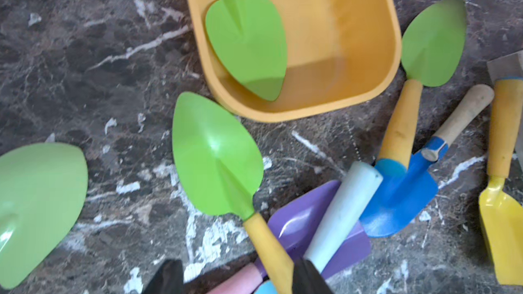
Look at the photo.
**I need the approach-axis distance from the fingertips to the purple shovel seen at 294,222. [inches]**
~4.5 in

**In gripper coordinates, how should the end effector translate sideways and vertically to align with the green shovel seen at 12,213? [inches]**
left by 6.5 in / down by 2.5 in

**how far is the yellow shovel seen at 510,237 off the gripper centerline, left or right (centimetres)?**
right by 29.5 cm

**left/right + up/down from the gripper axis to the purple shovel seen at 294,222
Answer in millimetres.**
right by 50 mm / down by 98 mm

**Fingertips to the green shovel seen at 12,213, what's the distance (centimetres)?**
~19.8 cm

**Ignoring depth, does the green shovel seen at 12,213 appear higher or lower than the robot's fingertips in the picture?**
higher

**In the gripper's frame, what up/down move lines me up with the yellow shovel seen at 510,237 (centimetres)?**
down by 15.3 cm

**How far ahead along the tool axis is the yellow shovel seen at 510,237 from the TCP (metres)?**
~0.147 m

